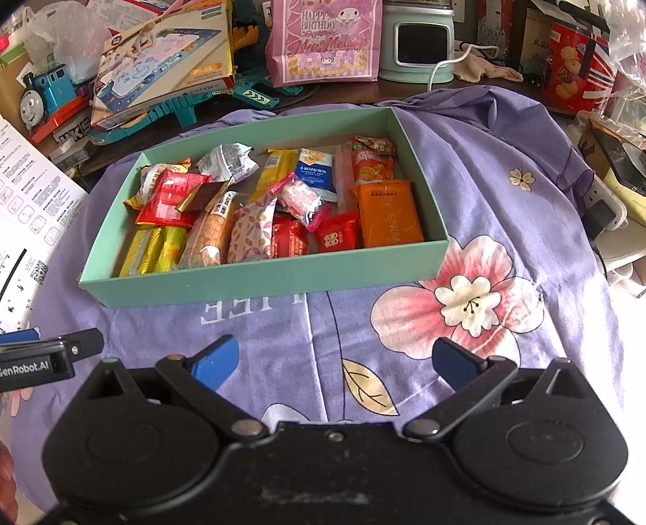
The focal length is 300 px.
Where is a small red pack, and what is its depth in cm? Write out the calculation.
Position in the image: (337, 236)
Edges: (315, 234), (359, 229)
Size in the image = √((359 - 315)² + (234 - 229)²) = 44 px
True size ≈ 4.4 cm
Depth = focal length · true size / size in the image = 300 · 4.4 / 44 = 30.0 cm
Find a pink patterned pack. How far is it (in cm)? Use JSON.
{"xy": [252, 232], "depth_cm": 28.7}
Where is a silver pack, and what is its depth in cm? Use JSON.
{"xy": [227, 161], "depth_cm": 35.5}
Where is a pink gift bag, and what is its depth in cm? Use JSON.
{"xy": [323, 38], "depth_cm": 41.5}
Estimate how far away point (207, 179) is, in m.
0.35
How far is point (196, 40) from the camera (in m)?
0.40
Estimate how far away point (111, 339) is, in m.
0.26
